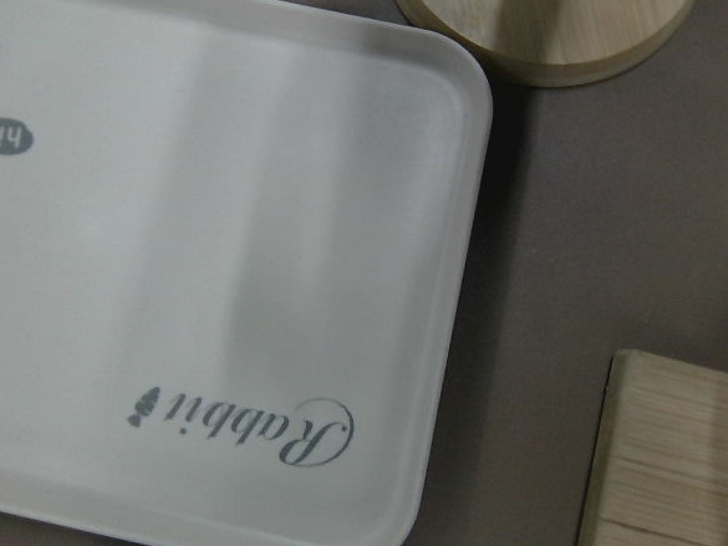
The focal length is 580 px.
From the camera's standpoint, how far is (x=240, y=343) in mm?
232

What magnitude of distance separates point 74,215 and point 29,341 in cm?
5.4

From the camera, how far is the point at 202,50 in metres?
0.253

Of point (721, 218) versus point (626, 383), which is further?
point (721, 218)

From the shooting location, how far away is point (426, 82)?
24.8 centimetres

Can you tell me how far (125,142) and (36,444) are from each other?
127mm

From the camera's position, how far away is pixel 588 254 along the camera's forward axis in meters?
0.237

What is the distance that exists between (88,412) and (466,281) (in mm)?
159

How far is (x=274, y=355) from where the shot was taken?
9.12 inches

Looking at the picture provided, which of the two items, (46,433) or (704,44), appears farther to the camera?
(704,44)

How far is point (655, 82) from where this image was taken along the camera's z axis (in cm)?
24.9

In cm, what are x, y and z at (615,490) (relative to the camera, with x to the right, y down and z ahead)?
(9.2, 8.0, 21.1)

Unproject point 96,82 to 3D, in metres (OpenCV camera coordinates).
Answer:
(-0.117, -0.083, 0.251)

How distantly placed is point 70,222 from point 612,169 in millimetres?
229

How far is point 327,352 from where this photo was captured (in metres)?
0.231

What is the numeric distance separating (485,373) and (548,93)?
0.124m

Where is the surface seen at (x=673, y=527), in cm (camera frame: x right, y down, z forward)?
(11.3, 9.3, 20.9)

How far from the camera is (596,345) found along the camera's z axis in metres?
0.231

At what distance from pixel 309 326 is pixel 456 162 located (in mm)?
92

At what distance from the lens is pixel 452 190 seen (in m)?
0.240
